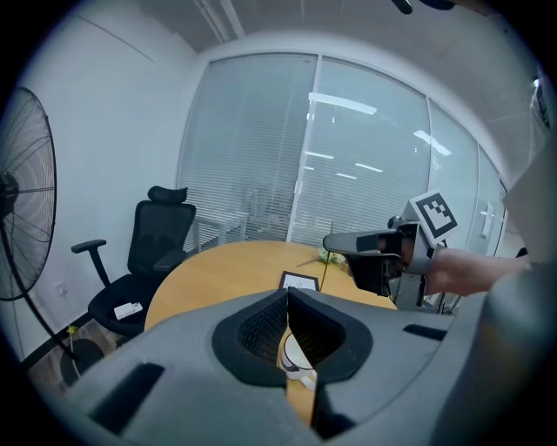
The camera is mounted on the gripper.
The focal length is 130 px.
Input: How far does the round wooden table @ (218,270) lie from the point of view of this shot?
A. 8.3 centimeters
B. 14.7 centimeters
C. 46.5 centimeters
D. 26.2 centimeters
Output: C
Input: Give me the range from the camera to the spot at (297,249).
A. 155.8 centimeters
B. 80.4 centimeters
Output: B
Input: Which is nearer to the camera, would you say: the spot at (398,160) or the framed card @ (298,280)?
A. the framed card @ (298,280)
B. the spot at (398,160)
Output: A
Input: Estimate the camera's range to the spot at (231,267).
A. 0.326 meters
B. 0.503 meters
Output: B
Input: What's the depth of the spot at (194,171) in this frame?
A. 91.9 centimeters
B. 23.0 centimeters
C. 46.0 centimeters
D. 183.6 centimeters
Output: A
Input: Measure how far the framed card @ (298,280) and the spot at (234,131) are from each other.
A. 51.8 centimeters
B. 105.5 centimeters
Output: B
